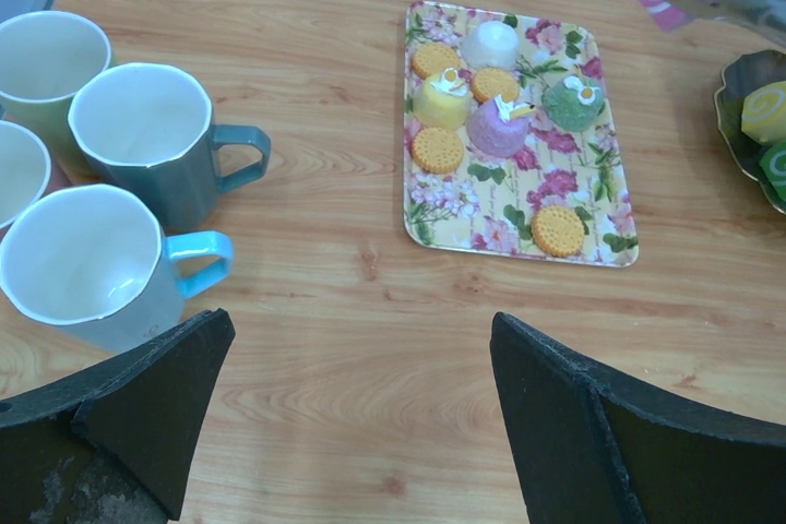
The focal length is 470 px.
For the floral tray at pixel (471, 207) versus the white cake at pixel (490, 43) in the camera frame, the vertical direction is down.
The answer for where the floral tray at pixel (471, 207) is vertically in the image relative to the yellow cake at pixel (441, 100) is down.
the on-screen vertical direction for getting the floral tray at pixel (471, 207) to the purple cake at pixel (499, 120) is up
